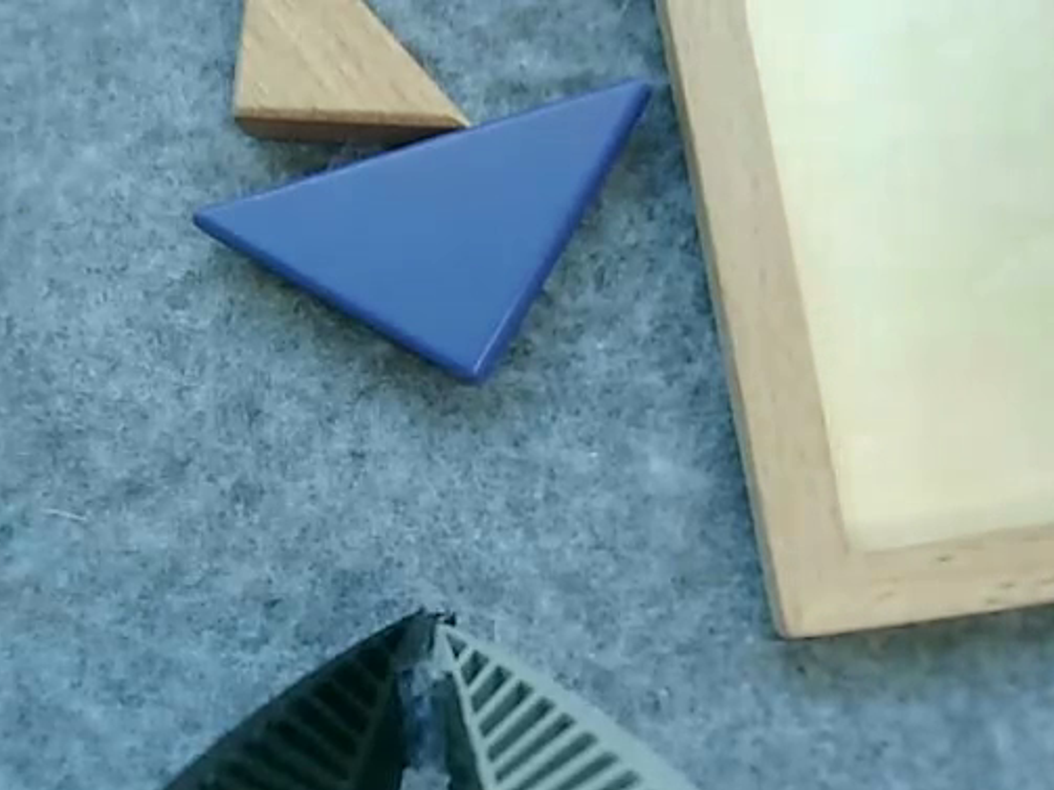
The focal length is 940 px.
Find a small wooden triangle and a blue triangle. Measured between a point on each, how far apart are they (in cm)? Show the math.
Small wooden triangle: at (334, 63), depth ≈ 13.2 cm
Blue triangle: at (438, 221), depth ≈ 12.7 cm
Gap in the image plane ≈ 2.7 cm
Depth gap = 13.2 - 12.7 = 0.5 cm
Total distance = √(gap in the image plane² + depth gap²) = √(2.7² + 0.5²) = 2.7 cm
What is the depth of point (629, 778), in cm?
9.3
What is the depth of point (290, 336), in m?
0.14
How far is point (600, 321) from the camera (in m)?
0.13
